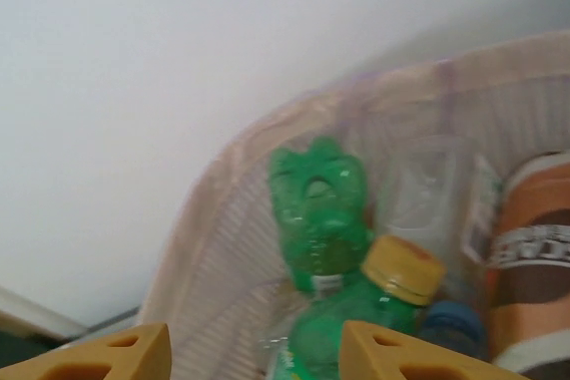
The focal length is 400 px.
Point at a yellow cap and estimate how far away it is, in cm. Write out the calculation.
Pixel: (406, 270)
Opposite edges: (391, 293), (415, 246)
Size in pixels = sqrt((415 - 391)^2 + (293 - 246)^2) = 53 px
True size: about 2.3 cm
Depth = focal length * true size / size in pixels = 400 * 2.3 / 53 = 17.4 cm
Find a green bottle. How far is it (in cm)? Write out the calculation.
Pixel: (317, 184)
Opposite edges: (277, 224), (364, 207)
Size in pixels = sqrt((364 - 277)^2 + (224 - 207)^2) = 89 px
True size: about 5.1 cm
Depth = focal length * true size / size in pixels = 400 * 5.1 / 89 = 22.9 cm
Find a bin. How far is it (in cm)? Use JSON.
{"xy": [506, 95], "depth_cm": 19.8}
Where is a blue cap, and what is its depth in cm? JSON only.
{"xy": [448, 313], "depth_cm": 16.7}
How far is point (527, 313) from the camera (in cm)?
16.0
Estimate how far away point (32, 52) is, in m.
0.392
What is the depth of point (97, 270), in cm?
66.9
